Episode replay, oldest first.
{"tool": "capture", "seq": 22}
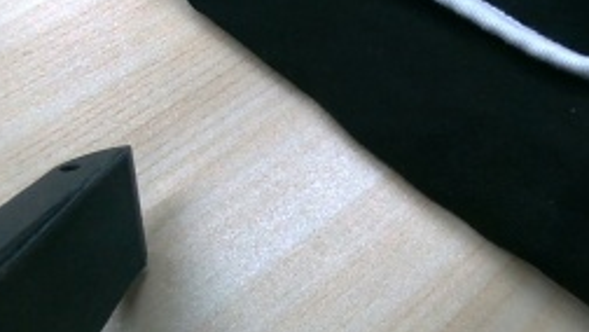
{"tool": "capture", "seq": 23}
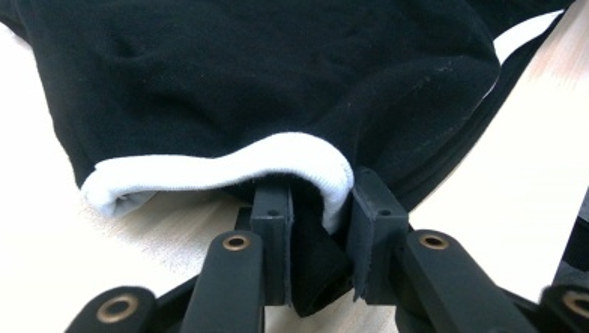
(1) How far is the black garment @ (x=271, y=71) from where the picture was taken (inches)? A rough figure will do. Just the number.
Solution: 6
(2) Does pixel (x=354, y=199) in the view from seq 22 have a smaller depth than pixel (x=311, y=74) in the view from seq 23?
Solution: yes
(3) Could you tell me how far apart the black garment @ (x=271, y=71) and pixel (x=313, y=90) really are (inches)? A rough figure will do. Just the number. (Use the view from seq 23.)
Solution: 1
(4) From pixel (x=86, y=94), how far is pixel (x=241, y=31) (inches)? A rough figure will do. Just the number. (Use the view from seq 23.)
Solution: 3
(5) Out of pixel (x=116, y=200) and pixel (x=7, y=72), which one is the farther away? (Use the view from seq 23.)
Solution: pixel (x=7, y=72)
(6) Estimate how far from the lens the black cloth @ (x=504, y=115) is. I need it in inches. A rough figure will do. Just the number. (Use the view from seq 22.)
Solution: 4
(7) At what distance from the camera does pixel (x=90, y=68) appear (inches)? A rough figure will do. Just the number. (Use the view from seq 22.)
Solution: 5
